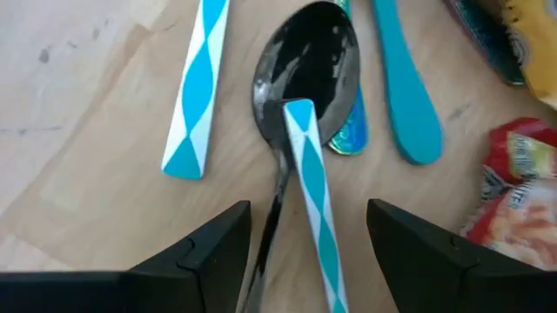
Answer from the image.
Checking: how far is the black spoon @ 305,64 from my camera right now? 10.5 centimetres
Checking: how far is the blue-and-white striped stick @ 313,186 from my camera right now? 10.2 centimetres
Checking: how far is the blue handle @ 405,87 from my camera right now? 11.6 centimetres
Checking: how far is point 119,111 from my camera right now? 10.7 centimetres
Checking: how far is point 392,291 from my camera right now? 8.9 centimetres
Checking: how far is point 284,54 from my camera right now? 10.4 centimetres
